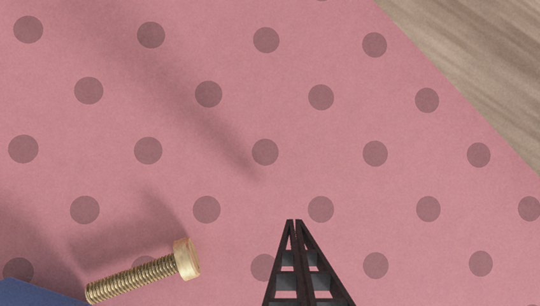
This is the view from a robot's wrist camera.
Does the hand's line of travel pass the spot at pixel (59, 198) at a distance of 2 inches or less?
Answer:
No
do i go right to grab the bolt at (148, 273)?
Answer:
No
I need the distance from the fingertips to the spot at pixel (121, 160). Round it. Answer in a sentence.
Answer:
The distance separating the spot at pixel (121, 160) from the fingertips is 3 inches.
how about the bolt at (148, 273), up or down from the gripper's centerline in the gripper cam? Answer in a sentence.
Answer:
In image space, the end effector points at the bolt at (148, 273) after moving down.
